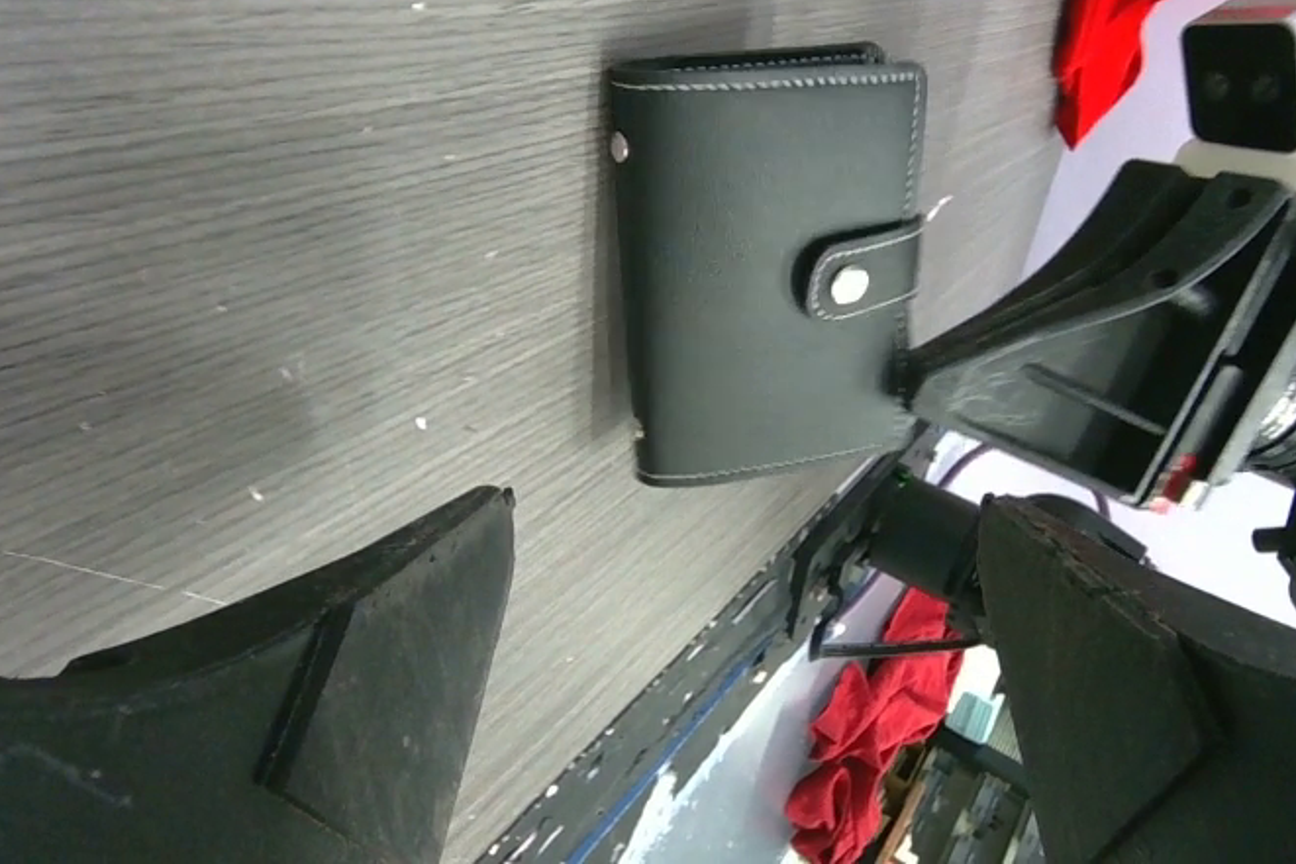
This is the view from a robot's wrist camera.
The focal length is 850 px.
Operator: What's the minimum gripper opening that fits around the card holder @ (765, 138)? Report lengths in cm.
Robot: Roughly 7.7cm.
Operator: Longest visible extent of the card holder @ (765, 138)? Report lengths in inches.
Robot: 4.3in.
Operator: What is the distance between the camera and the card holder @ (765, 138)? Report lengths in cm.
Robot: I'd estimate 19.0cm.
